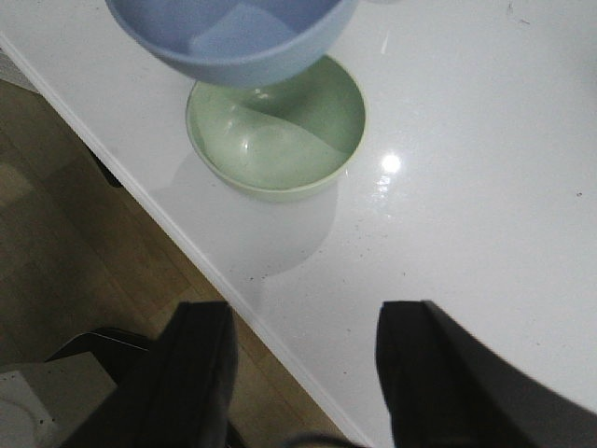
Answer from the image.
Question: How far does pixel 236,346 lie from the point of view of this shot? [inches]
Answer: 4.3 inches

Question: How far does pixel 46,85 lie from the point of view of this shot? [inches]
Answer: 16.3 inches

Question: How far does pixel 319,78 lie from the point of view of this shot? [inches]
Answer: 14.6 inches

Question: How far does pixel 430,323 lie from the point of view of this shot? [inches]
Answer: 3.9 inches

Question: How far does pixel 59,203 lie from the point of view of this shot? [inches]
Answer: 46.7 inches

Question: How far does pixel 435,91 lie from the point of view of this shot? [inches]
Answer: 17.0 inches

